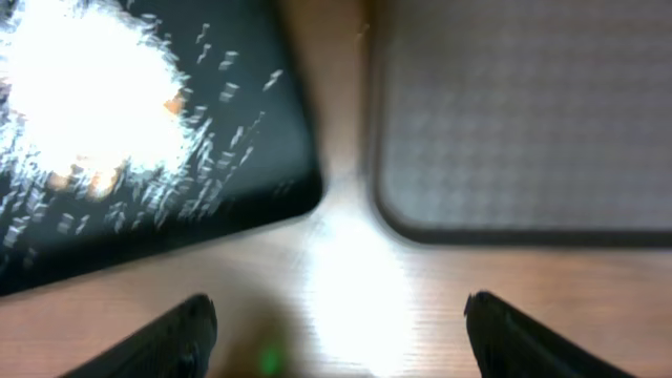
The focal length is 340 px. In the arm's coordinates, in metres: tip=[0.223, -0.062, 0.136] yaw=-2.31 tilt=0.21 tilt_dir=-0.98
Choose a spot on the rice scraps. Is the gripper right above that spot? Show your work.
Rice scraps: pixel (74, 95)
Spot straight below the gripper: (326, 189)
Offset right in the image: about -0.158 m
Offset up in the image: about 0.059 m
Image right, in the arm's axes = (cos(yaw), sin(yaw)) = (cos(-2.31), sin(-2.31)) = (-0.674, -0.739)
Image up, in the arm's axes = (-sin(yaw), cos(yaw)) = (0.739, -0.674)
Move = offset right * image right + offset up * image up = -0.158 * (-0.674, -0.739) + 0.059 * (0.739, -0.674) = (0.150, 0.077) m
Goal = tip + move = (0.223, -0.062) + (0.150, 0.077) = (0.373, 0.015) m
Distance to move = sqrt(0.150^2 + 0.077^2) = 0.169 m
Lined up (within 0.02 m)? 0.169 >= 0.02, so no
